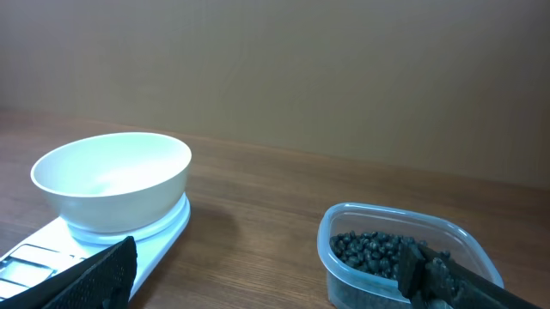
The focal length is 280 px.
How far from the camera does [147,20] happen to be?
59.1cm

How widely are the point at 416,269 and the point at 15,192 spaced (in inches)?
21.71

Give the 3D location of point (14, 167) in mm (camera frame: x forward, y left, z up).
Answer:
(488, 456, -24)

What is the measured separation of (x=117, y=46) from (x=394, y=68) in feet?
1.970

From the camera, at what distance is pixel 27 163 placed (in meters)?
0.503

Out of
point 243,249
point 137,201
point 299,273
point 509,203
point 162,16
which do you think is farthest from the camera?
point 162,16

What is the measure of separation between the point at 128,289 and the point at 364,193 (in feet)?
1.501

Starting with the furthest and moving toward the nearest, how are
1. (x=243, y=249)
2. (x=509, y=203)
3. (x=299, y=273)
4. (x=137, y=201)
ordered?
(x=509, y=203), (x=243, y=249), (x=299, y=273), (x=137, y=201)

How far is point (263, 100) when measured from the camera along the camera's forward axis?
0.609 m

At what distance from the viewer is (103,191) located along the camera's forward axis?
0.375m

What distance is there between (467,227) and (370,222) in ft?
0.697

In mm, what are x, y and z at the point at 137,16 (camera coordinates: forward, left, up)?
(592, 290, 295)

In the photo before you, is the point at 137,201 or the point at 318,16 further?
the point at 318,16

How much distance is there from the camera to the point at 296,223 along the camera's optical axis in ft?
1.336

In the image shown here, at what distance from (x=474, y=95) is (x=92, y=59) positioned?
0.829 metres

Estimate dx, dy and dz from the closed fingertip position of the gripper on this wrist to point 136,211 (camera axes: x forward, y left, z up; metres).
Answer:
(0.193, 0.141, -0.025)

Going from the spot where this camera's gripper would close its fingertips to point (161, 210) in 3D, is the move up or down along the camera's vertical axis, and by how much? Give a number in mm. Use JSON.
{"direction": "down", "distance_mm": 29}

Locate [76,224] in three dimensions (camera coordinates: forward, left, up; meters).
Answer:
(0.286, 0.202, -0.073)

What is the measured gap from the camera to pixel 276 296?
29.5 centimetres

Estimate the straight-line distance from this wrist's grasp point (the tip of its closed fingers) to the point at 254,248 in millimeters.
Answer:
276

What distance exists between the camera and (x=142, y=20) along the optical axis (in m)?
0.594

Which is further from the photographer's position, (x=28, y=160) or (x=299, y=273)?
(x=28, y=160)

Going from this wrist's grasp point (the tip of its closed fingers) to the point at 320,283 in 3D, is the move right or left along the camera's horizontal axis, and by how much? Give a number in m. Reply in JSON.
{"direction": "right", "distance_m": 0.056}

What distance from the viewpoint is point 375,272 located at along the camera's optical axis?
26.2cm

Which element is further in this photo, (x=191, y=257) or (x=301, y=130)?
(x=301, y=130)

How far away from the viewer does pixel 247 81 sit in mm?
599

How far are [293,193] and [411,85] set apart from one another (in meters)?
0.309
